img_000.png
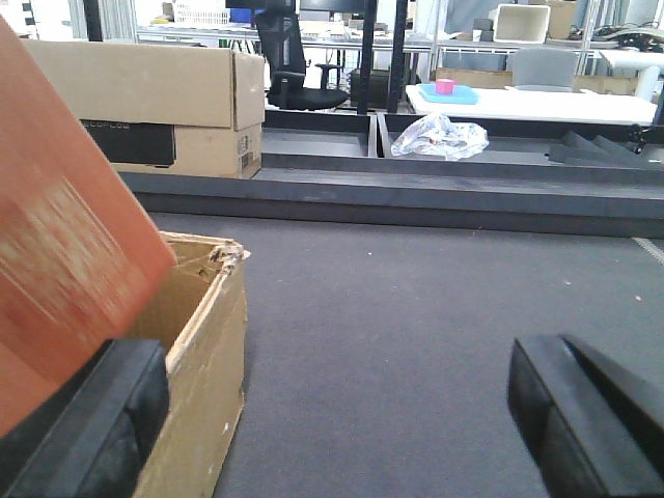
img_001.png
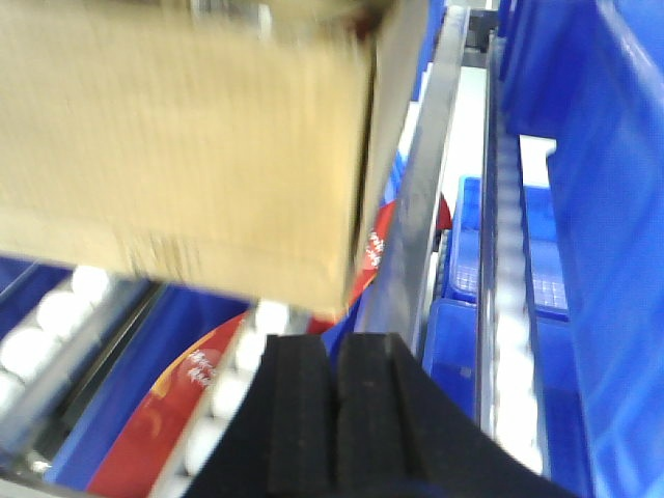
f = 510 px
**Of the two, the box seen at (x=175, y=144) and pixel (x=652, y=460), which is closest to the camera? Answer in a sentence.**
Of the box seen at (x=175, y=144) and pixel (x=652, y=460), nearest the camera position is pixel (x=652, y=460).

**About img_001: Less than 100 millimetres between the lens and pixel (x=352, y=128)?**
No.

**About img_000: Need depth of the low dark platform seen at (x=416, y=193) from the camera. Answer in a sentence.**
The camera is separated from the low dark platform seen at (x=416, y=193) by 913 millimetres.

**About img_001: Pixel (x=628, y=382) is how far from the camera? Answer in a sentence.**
The camera sees pixel (x=628, y=382) at a depth of 265 millimetres.

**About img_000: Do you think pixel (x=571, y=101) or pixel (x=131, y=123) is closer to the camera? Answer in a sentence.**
Between pixel (x=131, y=123) and pixel (x=571, y=101), the nearer to the camera turns out to be pixel (x=131, y=123).

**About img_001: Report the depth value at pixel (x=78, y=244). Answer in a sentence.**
The distance from the camera to pixel (x=78, y=244) comes out to 354 millimetres.

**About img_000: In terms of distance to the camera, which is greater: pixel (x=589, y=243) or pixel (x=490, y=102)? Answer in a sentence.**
As for pixel (x=589, y=243) and pixel (x=490, y=102), the farther away is pixel (x=490, y=102).

